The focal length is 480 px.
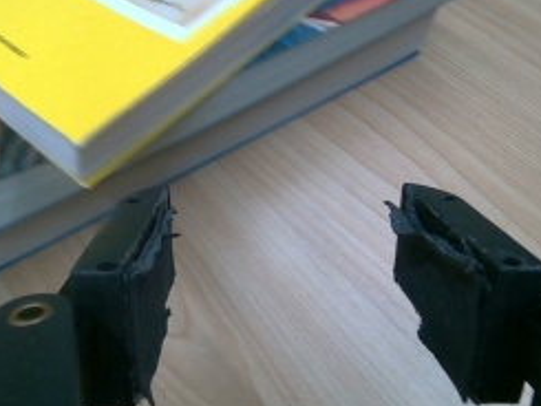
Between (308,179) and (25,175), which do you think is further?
(308,179)

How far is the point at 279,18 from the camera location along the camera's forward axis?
0.489 feet

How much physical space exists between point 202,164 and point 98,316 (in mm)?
125

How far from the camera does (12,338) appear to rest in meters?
0.06

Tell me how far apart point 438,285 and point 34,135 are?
0.10m

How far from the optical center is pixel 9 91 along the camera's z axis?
112 millimetres

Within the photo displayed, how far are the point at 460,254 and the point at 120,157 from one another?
0.08 metres

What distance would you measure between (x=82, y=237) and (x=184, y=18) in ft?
0.28

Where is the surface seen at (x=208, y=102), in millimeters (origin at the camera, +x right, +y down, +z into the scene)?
(-20, -32, 149)

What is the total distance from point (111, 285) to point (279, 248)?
11.0cm

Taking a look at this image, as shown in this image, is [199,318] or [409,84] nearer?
[199,318]

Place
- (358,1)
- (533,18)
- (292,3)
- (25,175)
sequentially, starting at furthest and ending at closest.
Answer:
(533,18) > (358,1) > (292,3) > (25,175)

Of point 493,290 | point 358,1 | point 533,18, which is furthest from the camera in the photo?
point 533,18

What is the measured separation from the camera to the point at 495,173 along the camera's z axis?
206mm

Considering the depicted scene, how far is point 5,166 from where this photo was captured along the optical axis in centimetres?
12.0

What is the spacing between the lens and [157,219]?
92mm

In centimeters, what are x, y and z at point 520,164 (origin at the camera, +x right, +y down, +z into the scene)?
(10.6, -1.7, 21.0)

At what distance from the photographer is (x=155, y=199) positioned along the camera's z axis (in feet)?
0.32

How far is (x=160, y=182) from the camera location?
18.2 cm

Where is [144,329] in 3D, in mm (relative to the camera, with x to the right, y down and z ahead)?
(-20, 20, 77)

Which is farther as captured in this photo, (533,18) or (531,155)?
(533,18)

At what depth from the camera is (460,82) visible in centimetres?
23.3

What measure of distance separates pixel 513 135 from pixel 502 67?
4.5cm
